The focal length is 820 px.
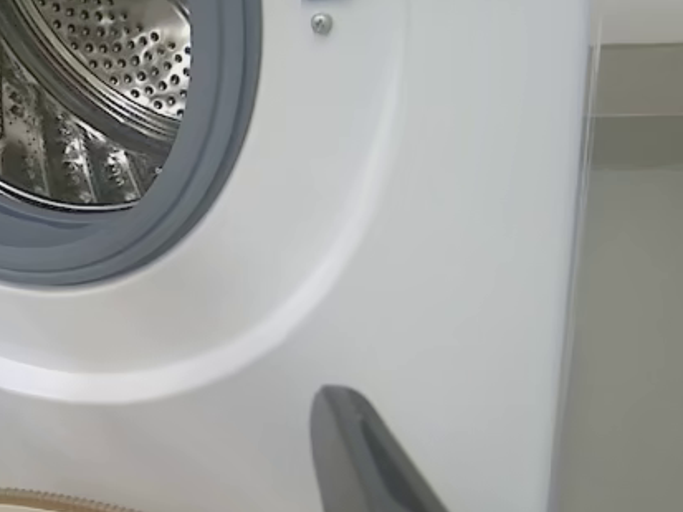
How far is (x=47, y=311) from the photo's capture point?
0.479 metres

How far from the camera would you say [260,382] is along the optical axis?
17.22 inches

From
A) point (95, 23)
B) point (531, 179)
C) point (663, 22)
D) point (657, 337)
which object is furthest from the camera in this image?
point (663, 22)

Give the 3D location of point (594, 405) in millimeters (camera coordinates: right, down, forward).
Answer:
(204, 128, 754)

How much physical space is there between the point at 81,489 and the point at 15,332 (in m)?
0.125

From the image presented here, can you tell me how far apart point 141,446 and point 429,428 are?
181 millimetres

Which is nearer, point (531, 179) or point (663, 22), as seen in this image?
point (531, 179)

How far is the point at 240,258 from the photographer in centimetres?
42.0

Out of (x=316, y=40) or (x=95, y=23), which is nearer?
(x=316, y=40)

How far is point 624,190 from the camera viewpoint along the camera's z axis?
104.8cm

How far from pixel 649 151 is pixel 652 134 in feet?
0.064

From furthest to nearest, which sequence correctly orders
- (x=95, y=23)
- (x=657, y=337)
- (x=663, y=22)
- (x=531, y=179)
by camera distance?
(x=663, y=22) → (x=657, y=337) → (x=95, y=23) → (x=531, y=179)

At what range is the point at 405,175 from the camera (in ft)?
1.157

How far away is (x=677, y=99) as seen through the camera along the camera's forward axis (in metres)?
1.039

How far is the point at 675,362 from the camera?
796 mm

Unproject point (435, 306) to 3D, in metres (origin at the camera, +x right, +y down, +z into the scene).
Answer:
(0.039, 0.024, 0.385)

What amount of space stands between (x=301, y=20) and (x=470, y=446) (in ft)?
0.726

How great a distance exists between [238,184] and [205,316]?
8.8 centimetres

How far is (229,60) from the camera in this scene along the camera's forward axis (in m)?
0.355

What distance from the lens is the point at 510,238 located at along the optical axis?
358 mm

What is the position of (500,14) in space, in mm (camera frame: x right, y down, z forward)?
(53, -84, 311)

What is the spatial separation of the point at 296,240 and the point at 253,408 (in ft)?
0.349
